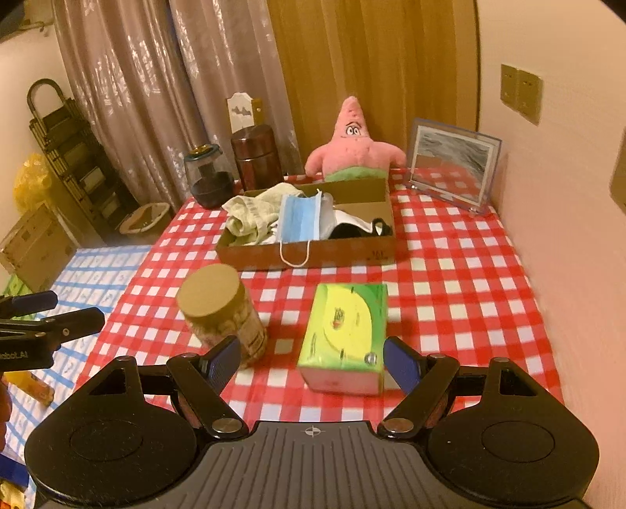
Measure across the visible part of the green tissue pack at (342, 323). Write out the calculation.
Real size ≈ 14.3 cm
Edge pixels: (339, 393), (345, 283)
Size in pixels = √((345 - 339)² + (393 - 283)²) = 110 px
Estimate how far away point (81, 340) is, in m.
0.85
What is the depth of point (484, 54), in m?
0.45
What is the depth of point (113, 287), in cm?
103.9
